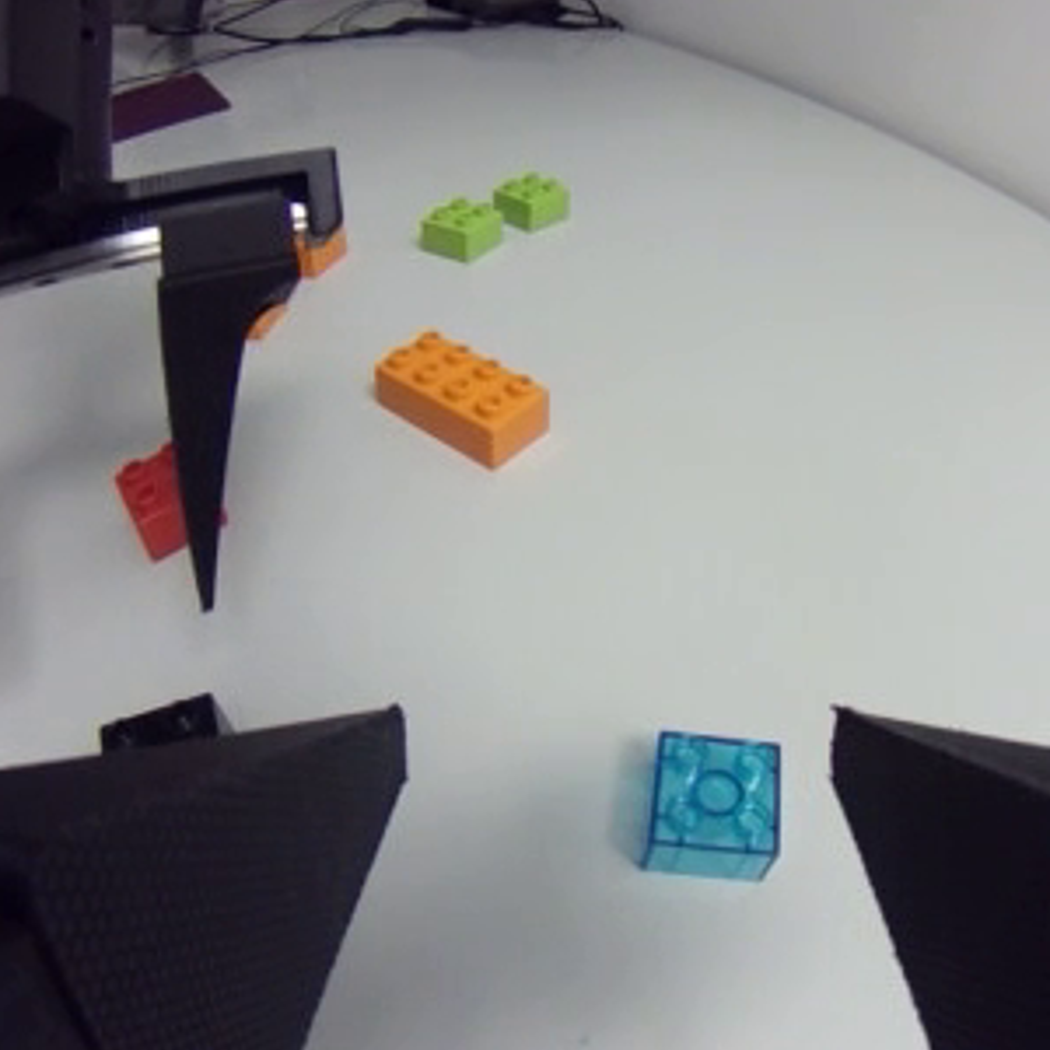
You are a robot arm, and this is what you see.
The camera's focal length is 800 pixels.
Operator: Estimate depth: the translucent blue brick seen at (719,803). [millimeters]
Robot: 182 mm
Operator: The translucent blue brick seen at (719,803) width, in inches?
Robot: 1.2 in
